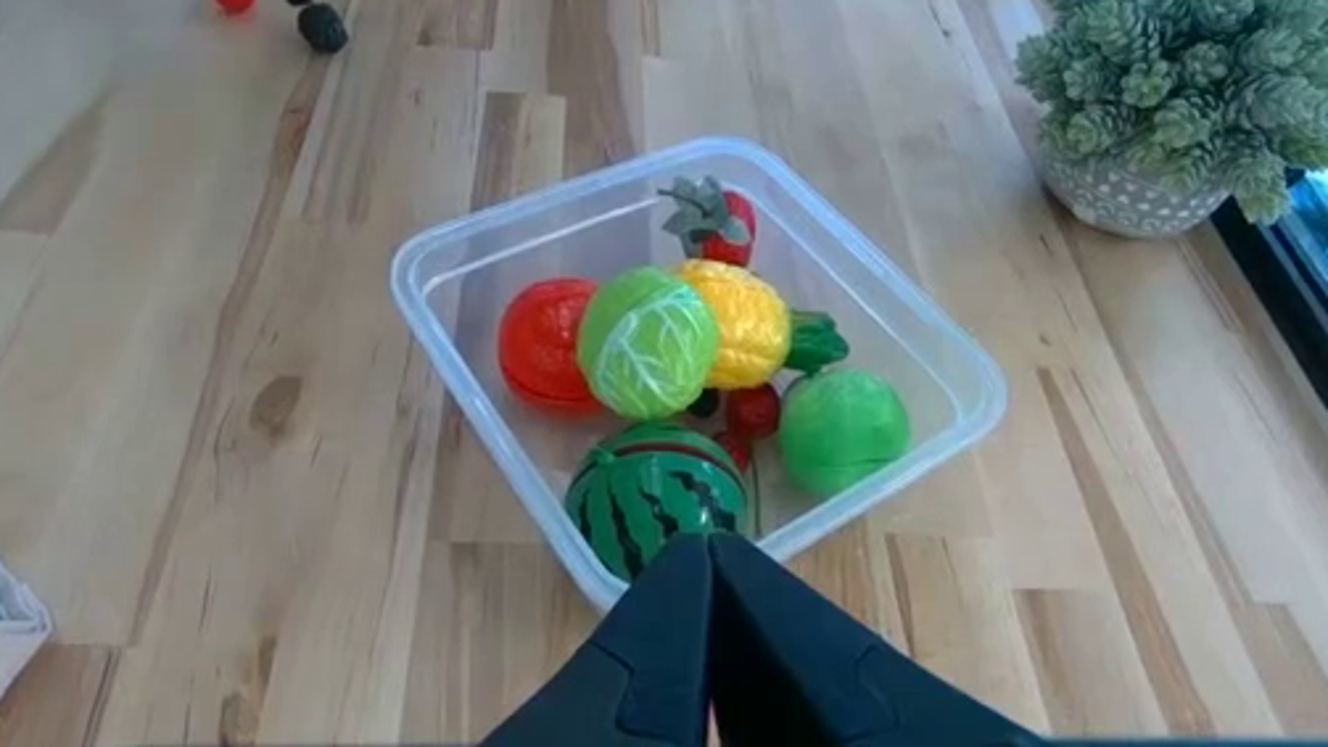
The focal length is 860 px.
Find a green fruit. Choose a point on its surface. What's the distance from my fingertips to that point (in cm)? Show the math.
Where the fingertips would meet: pixel (706, 570), depth ≈ 10.9 cm
Green fruit: pixel (843, 434), depth ≈ 32.2 cm
Ahead = object depth - fingertip depth = 32.2 - 10.9 = 21.3 cm
Right of the fingertips ≈ 7.2 cm
Down from the fingertips ≈ -1.5 cm
Total distance = √(ahead² + right² + down²) = √(21.3² + 7.2² + (-1.5)²) = 22.5 cm
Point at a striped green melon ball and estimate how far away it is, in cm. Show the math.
Position in the image: (650, 325)
Edges: (613, 411), (678, 281)
Size in the image = √((678 - 613)² + (411 - 281)²) = 145 px
Physical size ≈ 4.9 cm
Depth = focal length · physical size / size in the image = 860 · 4.9 / 145 = 29.1 cm
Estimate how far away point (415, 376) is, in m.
0.377
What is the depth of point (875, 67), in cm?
57.9
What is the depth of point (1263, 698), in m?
0.329
